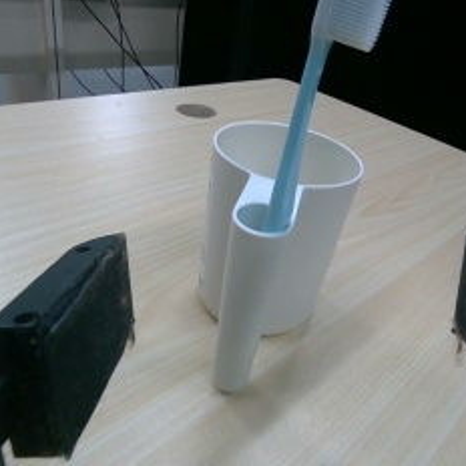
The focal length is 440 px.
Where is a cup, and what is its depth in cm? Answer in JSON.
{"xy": [262, 268], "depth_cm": 15.7}
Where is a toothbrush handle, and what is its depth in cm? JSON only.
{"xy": [284, 197], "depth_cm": 14.6}
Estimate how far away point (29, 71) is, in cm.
134.4
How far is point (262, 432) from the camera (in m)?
0.193
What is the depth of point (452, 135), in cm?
88.8
